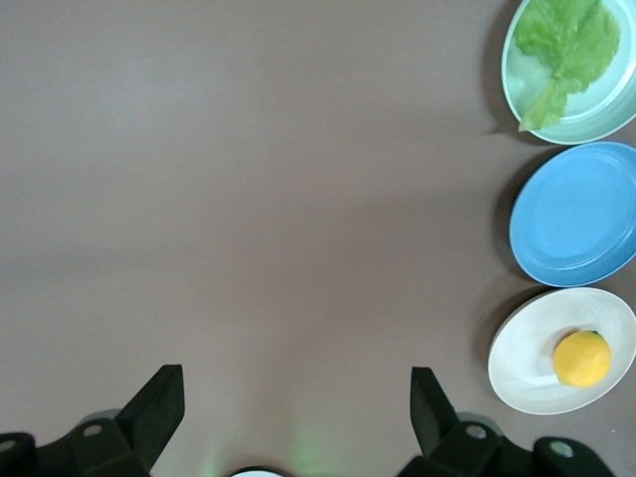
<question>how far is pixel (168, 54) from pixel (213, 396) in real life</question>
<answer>484 mm.</answer>
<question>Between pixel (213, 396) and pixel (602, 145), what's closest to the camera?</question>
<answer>Pixel (602, 145).</answer>
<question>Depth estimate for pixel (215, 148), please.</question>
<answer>472 mm.</answer>
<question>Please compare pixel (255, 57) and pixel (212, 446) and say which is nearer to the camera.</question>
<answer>Pixel (255, 57).</answer>
